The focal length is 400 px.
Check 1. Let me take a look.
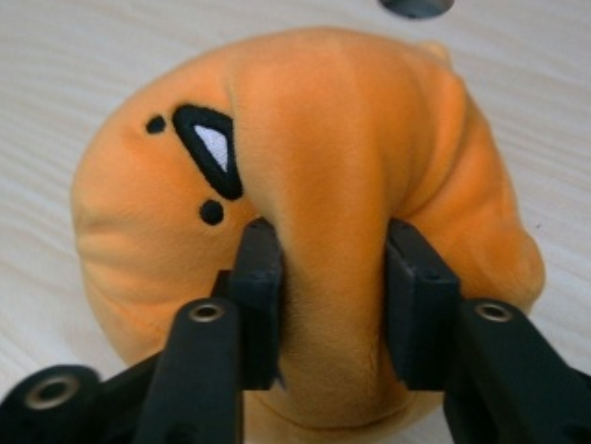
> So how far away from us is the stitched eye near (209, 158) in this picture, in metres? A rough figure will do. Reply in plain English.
Somewhere near 0.10m.
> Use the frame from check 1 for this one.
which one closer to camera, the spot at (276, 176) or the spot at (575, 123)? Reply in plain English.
The spot at (276, 176) sits closer.
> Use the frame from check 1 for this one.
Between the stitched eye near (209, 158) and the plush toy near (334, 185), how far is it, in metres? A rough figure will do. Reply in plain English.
The distance is about 0.03m.
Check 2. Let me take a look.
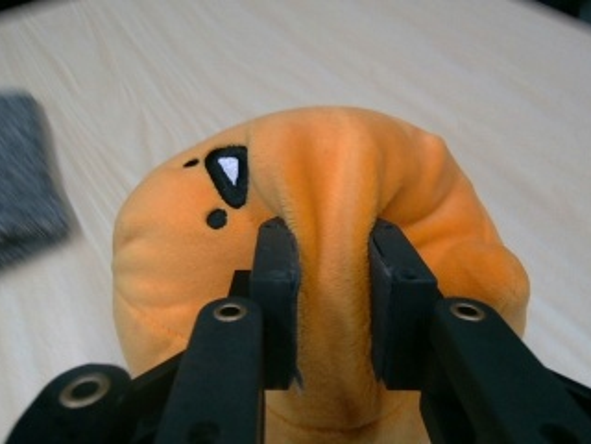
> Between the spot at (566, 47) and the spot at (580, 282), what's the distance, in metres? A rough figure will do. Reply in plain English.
The distance is about 0.22m.
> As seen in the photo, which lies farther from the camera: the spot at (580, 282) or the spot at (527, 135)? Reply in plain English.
The spot at (527, 135) is farther.
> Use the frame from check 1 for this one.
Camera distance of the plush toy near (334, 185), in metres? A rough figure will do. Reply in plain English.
Maybe 0.09m.
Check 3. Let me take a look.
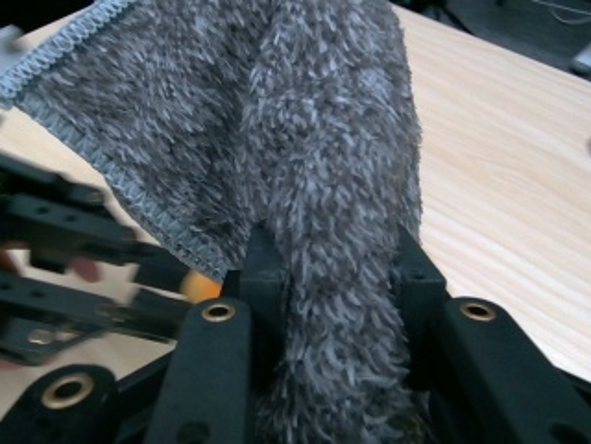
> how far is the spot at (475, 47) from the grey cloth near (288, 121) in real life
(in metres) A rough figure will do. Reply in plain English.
Just about 0.42m.
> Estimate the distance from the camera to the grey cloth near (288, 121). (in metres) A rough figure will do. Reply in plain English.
Maybe 0.09m.
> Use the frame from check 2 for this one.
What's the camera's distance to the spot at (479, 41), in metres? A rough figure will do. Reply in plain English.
0.33m or so.
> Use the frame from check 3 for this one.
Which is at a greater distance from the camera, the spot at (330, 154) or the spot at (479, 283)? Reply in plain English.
The spot at (479, 283) is the farther one.
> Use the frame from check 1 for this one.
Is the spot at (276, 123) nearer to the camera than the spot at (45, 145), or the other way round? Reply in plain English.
the spot at (276, 123)
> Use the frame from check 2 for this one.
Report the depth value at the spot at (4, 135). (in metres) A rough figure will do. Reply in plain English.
0.26m from the camera.
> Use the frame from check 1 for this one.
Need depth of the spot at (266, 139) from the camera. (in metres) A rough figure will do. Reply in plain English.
Looks like 0.09m.
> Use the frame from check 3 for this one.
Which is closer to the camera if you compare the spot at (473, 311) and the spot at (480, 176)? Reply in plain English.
The spot at (473, 311) sits closer.
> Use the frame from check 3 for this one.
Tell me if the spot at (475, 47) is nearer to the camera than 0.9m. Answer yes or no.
yes
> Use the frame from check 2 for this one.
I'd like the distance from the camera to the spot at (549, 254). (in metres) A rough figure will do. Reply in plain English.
Around 0.21m.
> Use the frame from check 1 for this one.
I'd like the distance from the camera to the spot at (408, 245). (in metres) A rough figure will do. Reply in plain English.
The spot at (408, 245) sits about 0.09m away.
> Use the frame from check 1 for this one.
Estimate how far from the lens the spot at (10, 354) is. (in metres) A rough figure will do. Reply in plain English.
That's 0.17m.
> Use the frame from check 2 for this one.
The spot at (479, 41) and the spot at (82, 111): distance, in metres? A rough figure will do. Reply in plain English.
Just about 0.32m.
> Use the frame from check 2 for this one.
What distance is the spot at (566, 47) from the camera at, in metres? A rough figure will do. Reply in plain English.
0.32m or so.
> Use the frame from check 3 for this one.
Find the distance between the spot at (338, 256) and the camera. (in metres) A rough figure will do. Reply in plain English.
0.08m, roughly.
